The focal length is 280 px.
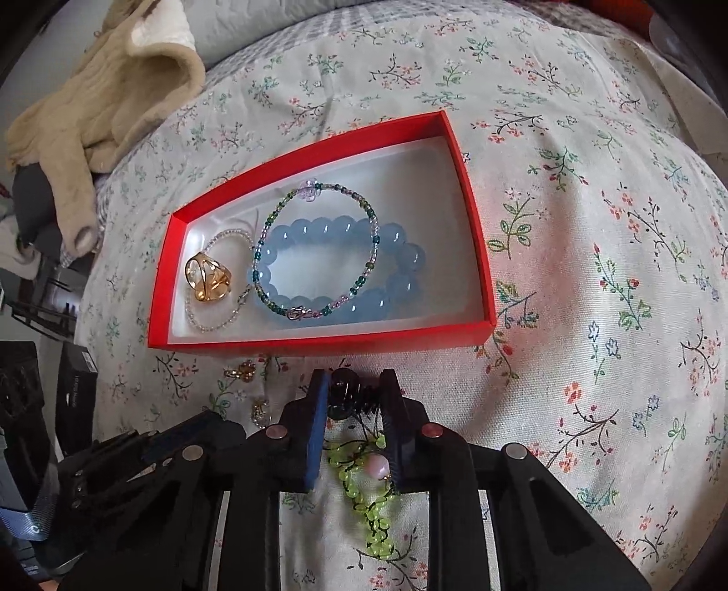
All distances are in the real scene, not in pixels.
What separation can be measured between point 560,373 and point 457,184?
9.4 cm

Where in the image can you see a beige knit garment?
[100,95]

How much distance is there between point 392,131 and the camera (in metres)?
0.106

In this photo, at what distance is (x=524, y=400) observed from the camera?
103mm

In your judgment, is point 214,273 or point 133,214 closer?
point 214,273

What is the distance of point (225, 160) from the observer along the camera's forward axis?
280mm

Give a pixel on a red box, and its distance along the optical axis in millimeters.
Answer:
(318, 343), 93 millimeters

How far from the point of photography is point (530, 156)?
5.30 inches

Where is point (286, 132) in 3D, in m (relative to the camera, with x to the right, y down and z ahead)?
(-0.076, -0.191, 0.255)

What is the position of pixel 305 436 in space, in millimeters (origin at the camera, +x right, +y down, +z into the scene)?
(-15, 38, 76)

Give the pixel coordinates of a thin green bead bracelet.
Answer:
[364, 204]

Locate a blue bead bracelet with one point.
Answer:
(401, 282)

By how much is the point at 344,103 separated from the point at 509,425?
0.293 meters

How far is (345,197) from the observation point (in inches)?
4.56

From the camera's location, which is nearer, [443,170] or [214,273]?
[443,170]

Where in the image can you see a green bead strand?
(364, 487)

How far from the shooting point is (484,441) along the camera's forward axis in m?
0.105

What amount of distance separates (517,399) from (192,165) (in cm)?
44.5

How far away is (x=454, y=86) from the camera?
19.6cm

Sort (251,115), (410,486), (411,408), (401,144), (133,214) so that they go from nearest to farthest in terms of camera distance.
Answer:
(410,486) → (411,408) → (401,144) → (251,115) → (133,214)

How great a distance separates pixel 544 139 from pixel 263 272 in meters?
0.195

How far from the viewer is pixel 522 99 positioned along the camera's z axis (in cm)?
16.2
